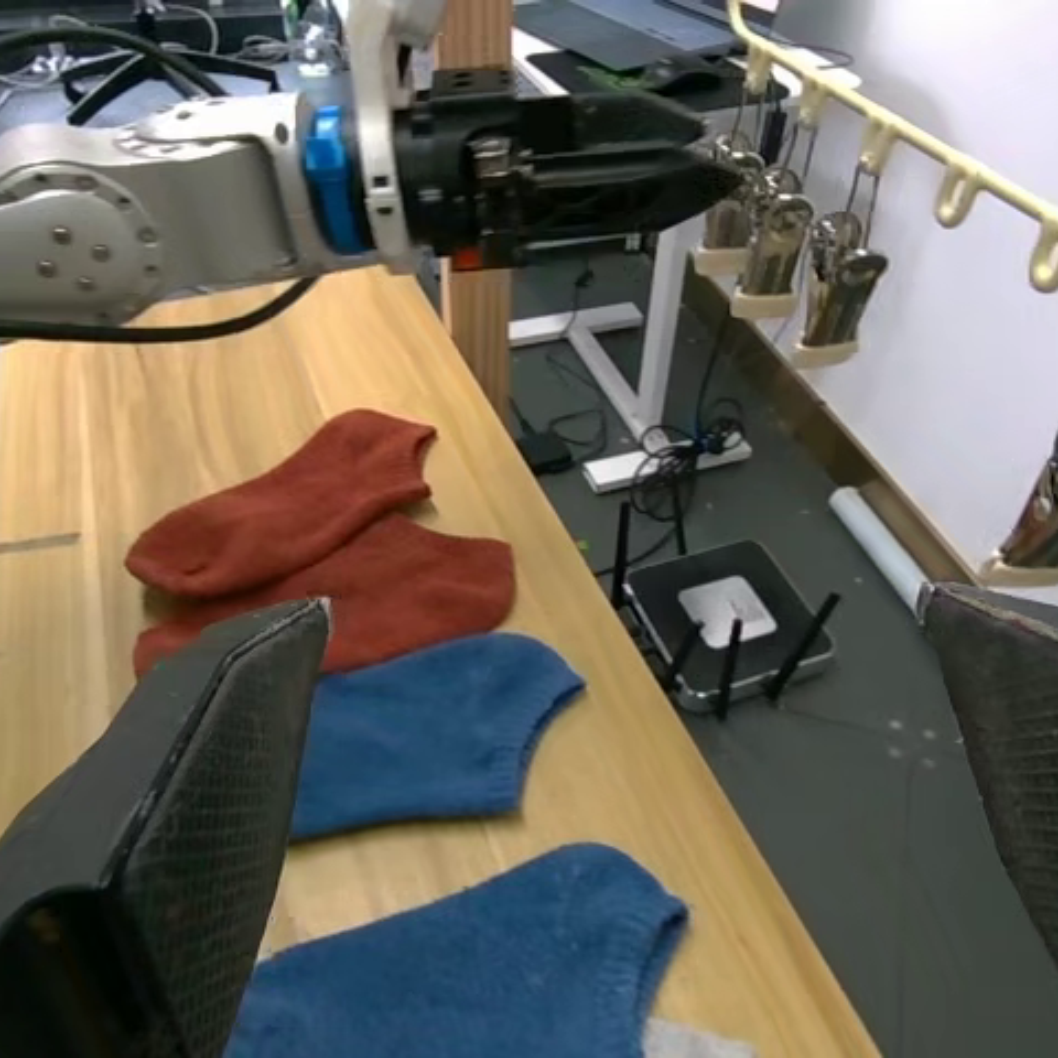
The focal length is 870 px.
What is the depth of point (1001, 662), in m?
0.089
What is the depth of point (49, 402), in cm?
55.8
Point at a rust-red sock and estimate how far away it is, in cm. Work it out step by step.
Pixel: (261, 530)
Endpoints: (158, 587), (433, 428)
Apparent size = sqrt((433 - 158)**2 + (587 - 428)**2) = 318 px
Physical size ~ 18.4 cm
Distance from the camera = focal length * physical size / apparent size = 870 * 18.4 / 318 = 50.3 cm
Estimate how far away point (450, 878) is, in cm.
35.2
